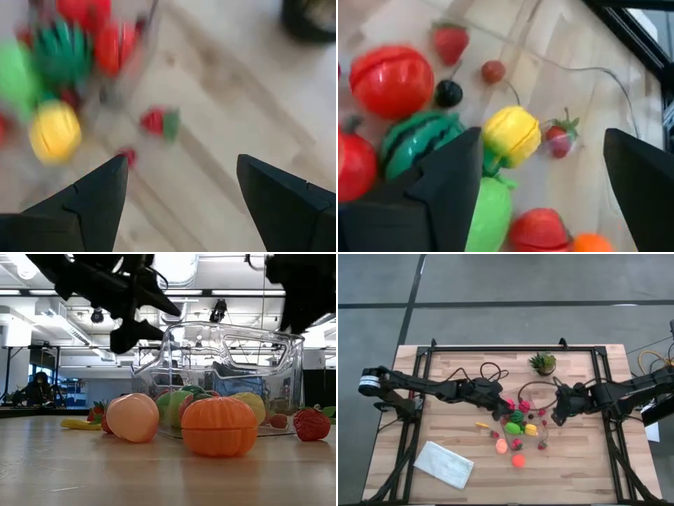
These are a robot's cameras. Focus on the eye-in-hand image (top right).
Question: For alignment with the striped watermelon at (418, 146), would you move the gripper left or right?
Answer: My answer: left.

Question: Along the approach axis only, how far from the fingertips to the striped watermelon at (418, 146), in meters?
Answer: Looks like 0.062 meters.

